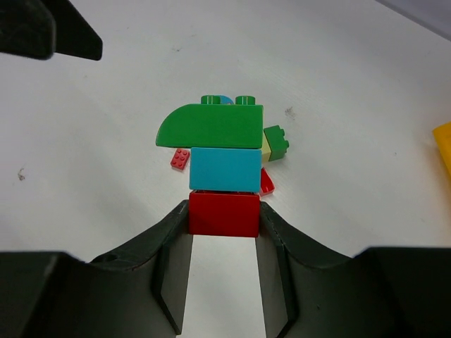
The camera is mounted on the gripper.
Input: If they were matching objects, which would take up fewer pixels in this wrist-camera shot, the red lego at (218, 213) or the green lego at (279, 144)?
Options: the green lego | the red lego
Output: the green lego
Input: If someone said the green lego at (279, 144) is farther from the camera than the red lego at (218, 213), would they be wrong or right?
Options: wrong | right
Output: right
